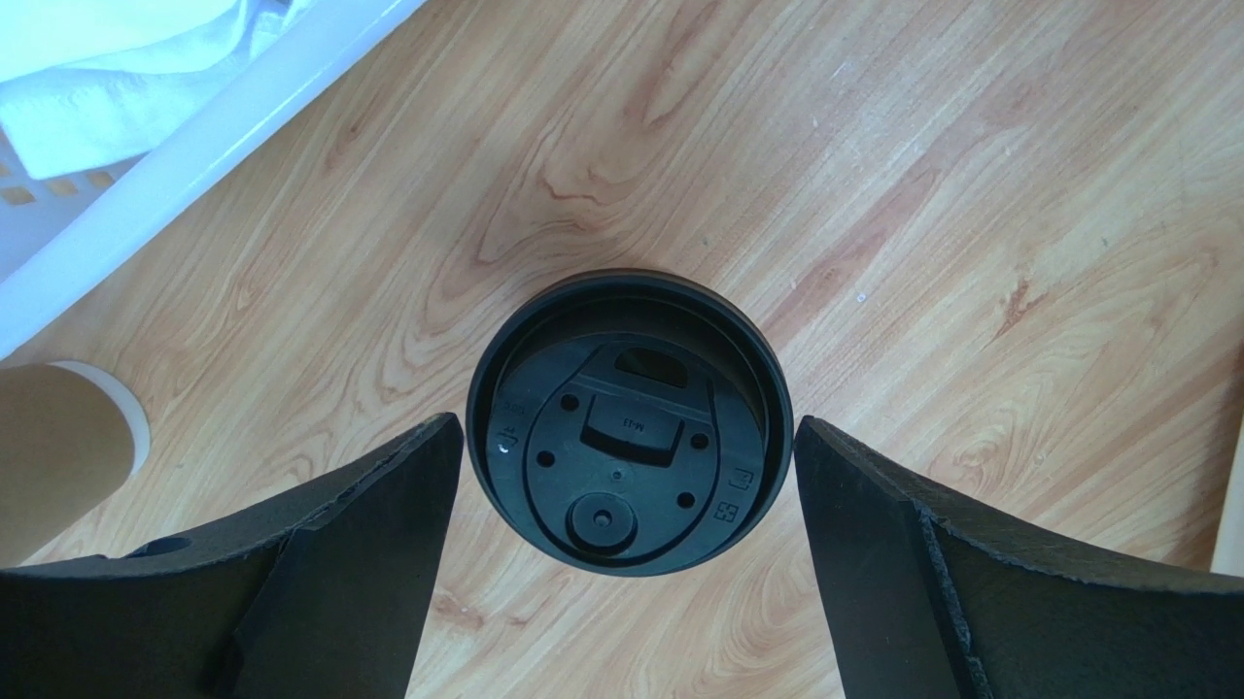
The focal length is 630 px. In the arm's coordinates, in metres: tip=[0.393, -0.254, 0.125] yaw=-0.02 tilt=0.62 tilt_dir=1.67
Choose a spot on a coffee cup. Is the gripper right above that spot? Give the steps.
Coffee cup: pixel (58, 456)
Where the gripper would land: (631, 422)
Gap right in the image ~ -0.225 m
Gap up in the image ~ -0.045 m
Image right, in the arm's axes = (cos(yaw), sin(yaw)) = (cos(-0.02), sin(-0.02)) = (1.000, -0.020)
Image up, in the arm's axes = (-sin(yaw), cos(yaw)) = (0.020, 1.000)
Move = gap right * image right + gap up * image up = -0.225 * (1.000, -0.020) + (-0.045) * (0.020, 1.000) = (-0.226, -0.040) m
Goal = tip + move = (0.393, -0.254) + (-0.226, -0.040) = (0.167, -0.294) m
Distance to move = sqrt((-0.226)**2 + (-0.040)**2) = 0.230 m
Lined up (within 0.02 m)? 0.230 >= 0.02, so no
